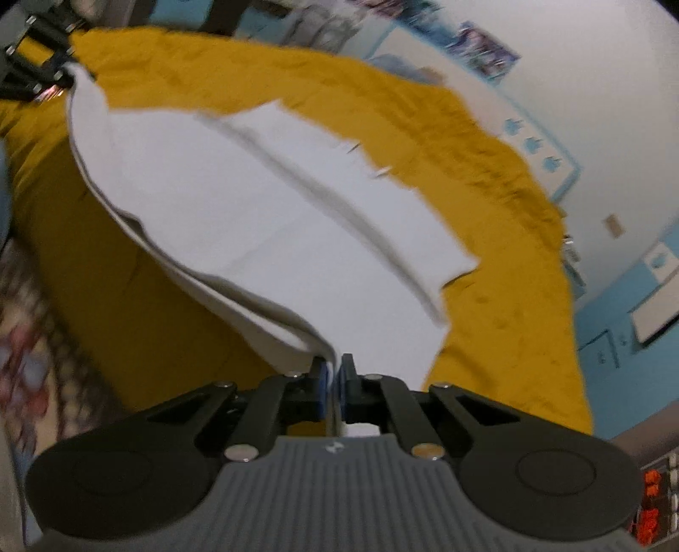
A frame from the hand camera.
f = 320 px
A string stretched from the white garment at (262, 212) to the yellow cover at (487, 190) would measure 102.9 centimetres.
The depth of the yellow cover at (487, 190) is 108.4 centimetres.
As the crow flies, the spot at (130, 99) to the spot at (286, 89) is 46.9 centimetres.
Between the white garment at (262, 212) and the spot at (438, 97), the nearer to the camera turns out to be the white garment at (262, 212).
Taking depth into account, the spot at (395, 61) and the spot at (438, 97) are 33.3 centimetres apart.
